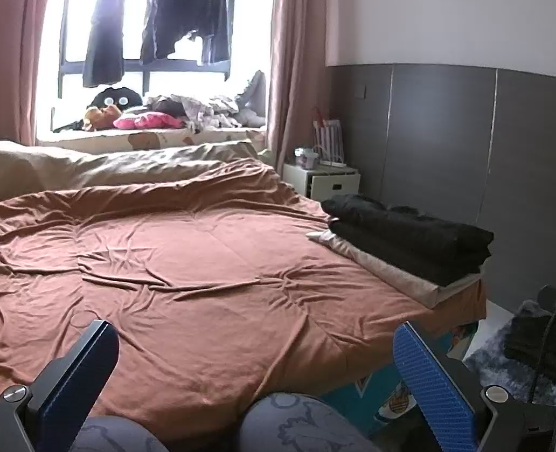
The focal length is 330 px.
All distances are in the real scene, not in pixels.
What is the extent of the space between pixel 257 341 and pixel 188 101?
6.160 feet

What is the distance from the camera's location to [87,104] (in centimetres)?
199.4

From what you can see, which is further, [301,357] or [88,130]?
[88,130]

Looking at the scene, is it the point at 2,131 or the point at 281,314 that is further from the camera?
the point at 2,131

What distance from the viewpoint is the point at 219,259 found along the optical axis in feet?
2.540

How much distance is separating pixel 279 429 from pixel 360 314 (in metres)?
0.318

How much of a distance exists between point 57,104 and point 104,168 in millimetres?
1278

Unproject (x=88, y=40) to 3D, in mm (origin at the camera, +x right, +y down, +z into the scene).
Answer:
(-1222, -1222, 1642)

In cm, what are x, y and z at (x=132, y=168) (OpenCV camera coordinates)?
(-60.1, -23.7, 125.7)

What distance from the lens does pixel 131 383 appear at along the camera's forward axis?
368mm

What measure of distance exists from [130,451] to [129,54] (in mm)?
2525

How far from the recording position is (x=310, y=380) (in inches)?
18.01

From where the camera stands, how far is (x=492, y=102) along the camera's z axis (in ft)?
4.275

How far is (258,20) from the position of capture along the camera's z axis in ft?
6.933

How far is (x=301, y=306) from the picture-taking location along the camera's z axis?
60.9 cm

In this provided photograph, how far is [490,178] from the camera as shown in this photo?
1394mm

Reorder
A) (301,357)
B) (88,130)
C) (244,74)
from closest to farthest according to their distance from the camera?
(301,357)
(88,130)
(244,74)

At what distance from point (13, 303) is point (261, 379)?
0.501m

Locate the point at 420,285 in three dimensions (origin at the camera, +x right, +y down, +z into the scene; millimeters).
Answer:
(304, 126, 646)

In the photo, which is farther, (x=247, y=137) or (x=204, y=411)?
(x=247, y=137)

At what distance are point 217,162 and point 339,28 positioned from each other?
1472mm

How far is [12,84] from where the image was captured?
1.190 m

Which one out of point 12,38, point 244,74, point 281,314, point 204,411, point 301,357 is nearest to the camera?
point 204,411
